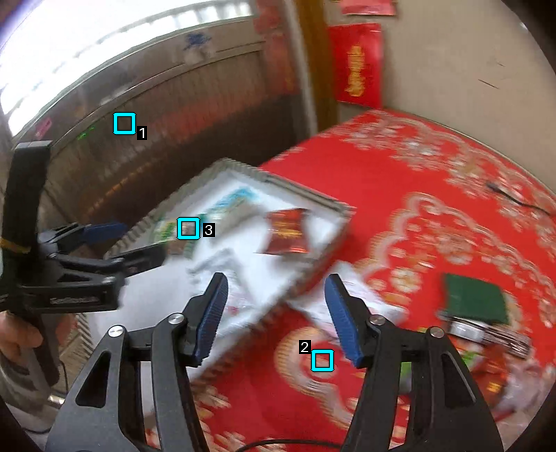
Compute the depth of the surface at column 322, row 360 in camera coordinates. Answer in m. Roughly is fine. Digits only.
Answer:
0.15
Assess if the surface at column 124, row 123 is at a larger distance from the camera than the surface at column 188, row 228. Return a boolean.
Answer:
true
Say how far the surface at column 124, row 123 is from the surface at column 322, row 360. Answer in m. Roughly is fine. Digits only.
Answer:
0.49
